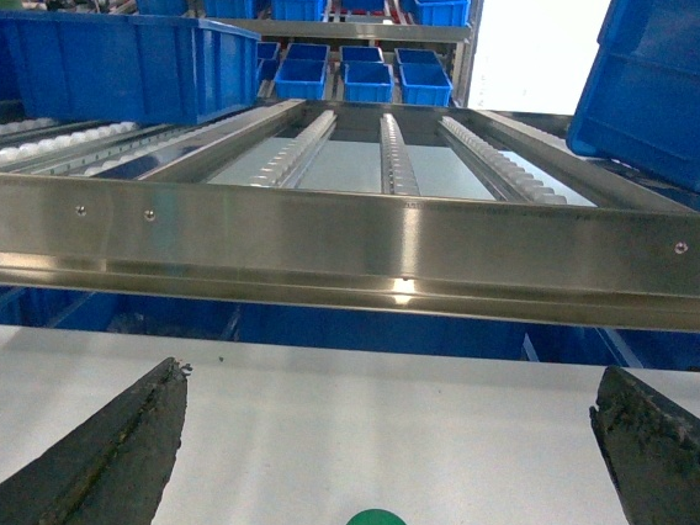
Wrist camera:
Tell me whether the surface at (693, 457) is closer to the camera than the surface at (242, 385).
yes
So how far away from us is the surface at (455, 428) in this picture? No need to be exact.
about 405 mm
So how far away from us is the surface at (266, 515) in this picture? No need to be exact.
about 329 mm
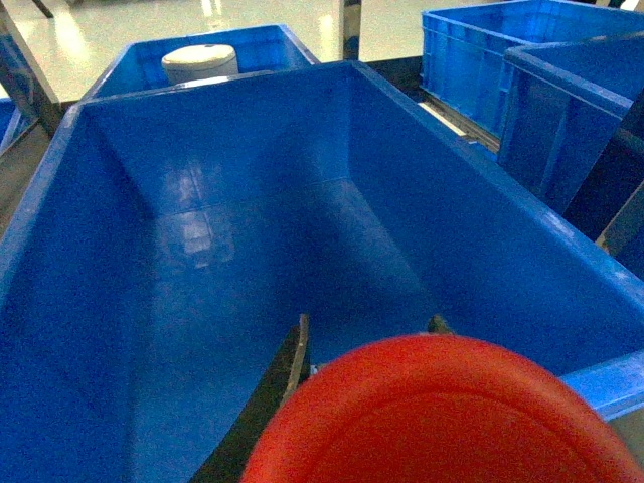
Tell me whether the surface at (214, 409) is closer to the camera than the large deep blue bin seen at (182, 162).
yes
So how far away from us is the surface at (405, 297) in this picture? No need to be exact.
about 433 mm
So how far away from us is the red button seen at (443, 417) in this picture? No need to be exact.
about 69 mm
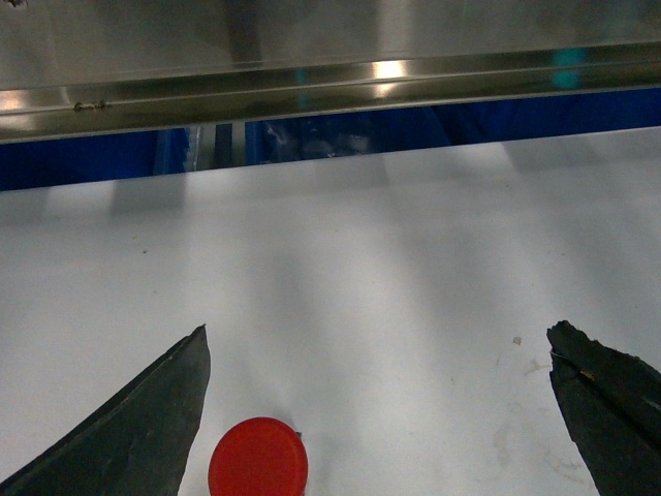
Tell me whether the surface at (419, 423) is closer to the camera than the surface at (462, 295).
yes
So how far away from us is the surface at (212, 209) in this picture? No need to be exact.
about 313 mm
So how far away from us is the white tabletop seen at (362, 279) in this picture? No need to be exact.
about 284 mm
